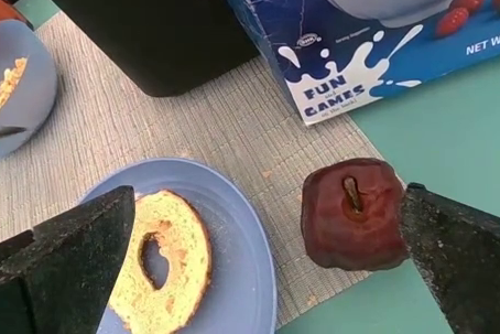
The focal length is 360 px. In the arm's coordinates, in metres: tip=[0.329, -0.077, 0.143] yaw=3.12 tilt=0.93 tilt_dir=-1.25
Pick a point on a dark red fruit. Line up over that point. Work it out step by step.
Dark red fruit: at (352, 216)
Going straight down, the gripper lands at: (319, 247)
Gap right in the picture ≈ 0.019 m
Gap up in the picture ≈ 0.012 m
Picture right, in the arm's axes = (cos(yaw), sin(yaw)) = (cos(3.12), sin(3.12)) = (-1.000, 0.022)
Picture up, in the arm's axes = (-sin(yaw), cos(yaw)) = (-0.022, -1.000)
Move = gap right × picture right + gap up × picture up = 0.019 × (-1.000, 0.022) + 0.012 × (-0.022, -1.000) = (-0.019, -0.012) m
Goal = tip + move = (0.329, -0.077) + (-0.019, -0.012) = (0.310, -0.089) m
Distance to move = √((-0.019)² + (-0.012)²) = 0.022 m
Already lined up (within 0.02 m)? 0.022 ≥ 0.02, so no
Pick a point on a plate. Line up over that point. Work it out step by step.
Plate: at (245, 267)
Going straight down, the gripper lands at: (319, 247)
Gap right in the picture ≈ -0.060 m
Gap up in the picture ≈ 0.001 m
Picture right, in the arm's axes = (cos(yaw), sin(yaw)) = (cos(3.12), sin(3.12)) = (-1.000, 0.022)
Picture up, in the arm's axes = (-sin(yaw), cos(yaw)) = (-0.022, -1.000)
Move = gap right × picture right + gap up × picture up = -0.060 × (-1.000, 0.022) + 0.001 × (-0.022, -1.000) = (0.060, -0.002) m
Goal = tip + move = (0.329, -0.077) + (0.060, -0.002) = (0.389, -0.079) m
Distance to move = √(0.060² + (-0.002)²) = 0.060 m
Already lined up (within 0.02 m)? 0.060 ≥ 0.02, so no
